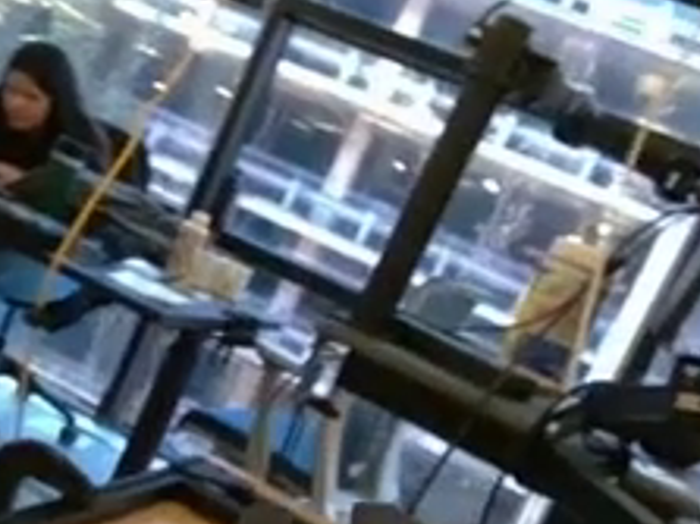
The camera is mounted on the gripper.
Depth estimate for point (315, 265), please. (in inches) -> 138.9
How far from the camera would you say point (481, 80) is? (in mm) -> 1214
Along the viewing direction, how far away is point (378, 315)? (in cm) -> 123.2
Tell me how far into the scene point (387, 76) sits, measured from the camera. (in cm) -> 352.7
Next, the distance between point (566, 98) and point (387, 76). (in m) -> 2.283
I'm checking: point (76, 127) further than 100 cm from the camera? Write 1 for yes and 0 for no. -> 1
